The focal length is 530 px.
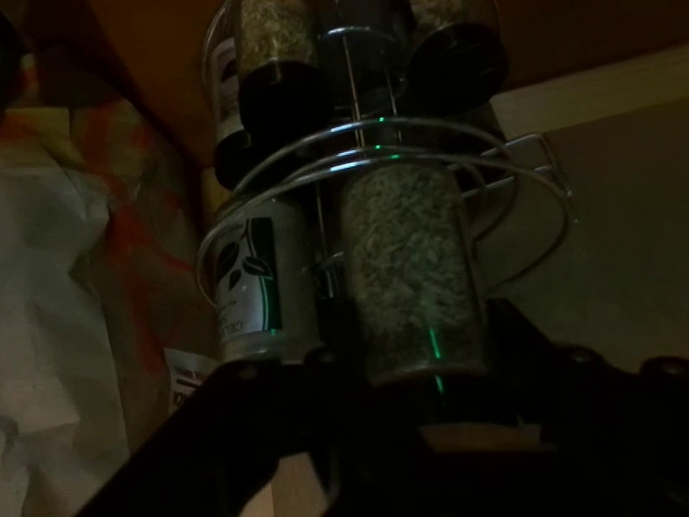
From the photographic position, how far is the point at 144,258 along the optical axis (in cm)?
30.8

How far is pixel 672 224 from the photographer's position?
34.3cm

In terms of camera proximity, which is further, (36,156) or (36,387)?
(36,156)

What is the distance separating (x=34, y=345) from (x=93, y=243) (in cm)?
6.4

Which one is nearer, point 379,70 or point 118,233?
point 379,70

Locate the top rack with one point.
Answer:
(379, 149)

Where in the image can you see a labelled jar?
(250,279)

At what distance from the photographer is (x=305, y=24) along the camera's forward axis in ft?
0.843

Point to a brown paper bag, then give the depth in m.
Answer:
(36, 273), 0.253 m

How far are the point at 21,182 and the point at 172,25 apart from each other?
12.9 centimetres

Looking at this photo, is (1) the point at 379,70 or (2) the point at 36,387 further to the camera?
(1) the point at 379,70

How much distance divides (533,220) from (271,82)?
21.2 cm

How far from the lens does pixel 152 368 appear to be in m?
0.269

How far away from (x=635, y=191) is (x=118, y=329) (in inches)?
12.99

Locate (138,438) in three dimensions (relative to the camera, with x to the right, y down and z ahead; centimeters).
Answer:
(-9.7, 8.4, 24.3)

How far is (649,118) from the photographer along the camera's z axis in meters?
0.371

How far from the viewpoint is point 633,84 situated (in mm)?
383

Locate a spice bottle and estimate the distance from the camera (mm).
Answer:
(412, 244), 166 mm

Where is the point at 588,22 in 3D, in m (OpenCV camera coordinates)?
(0.163, -0.157, 0.359)

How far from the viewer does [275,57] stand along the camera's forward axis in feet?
0.803

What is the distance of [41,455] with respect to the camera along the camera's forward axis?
0.713ft
